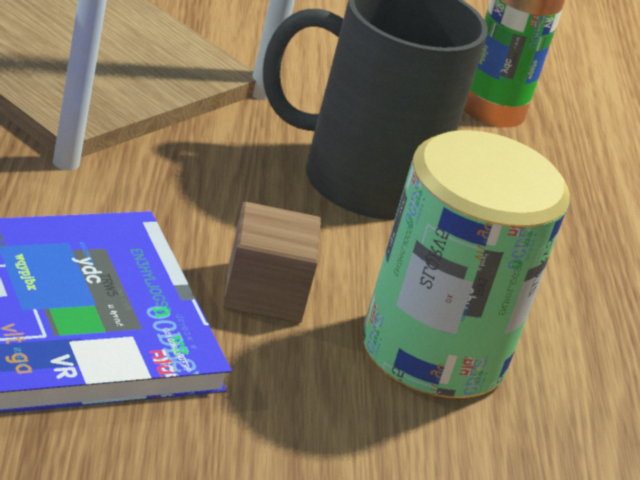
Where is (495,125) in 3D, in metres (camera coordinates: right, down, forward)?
(0.107, -0.070, 1.032)

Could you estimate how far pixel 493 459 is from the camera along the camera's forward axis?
0.777 meters

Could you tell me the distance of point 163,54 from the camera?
992mm

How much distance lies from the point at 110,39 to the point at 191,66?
51 mm

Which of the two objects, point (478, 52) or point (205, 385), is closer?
point (205, 385)

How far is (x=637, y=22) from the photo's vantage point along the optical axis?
1201 mm

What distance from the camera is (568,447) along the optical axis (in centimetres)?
79.6

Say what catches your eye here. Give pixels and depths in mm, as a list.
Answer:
- can [463,263]: 757 mm

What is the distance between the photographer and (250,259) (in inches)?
31.76

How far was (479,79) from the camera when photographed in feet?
3.356

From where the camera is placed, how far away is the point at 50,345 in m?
0.754

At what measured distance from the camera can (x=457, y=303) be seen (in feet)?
2.522

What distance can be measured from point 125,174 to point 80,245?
0.091 m

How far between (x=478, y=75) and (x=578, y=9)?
0.673ft

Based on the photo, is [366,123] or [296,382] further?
[366,123]

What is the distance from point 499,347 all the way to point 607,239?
0.188m

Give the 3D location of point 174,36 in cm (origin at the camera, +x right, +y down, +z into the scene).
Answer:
(-8.7, -12.2, 101.3)

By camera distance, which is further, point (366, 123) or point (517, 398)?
point (366, 123)
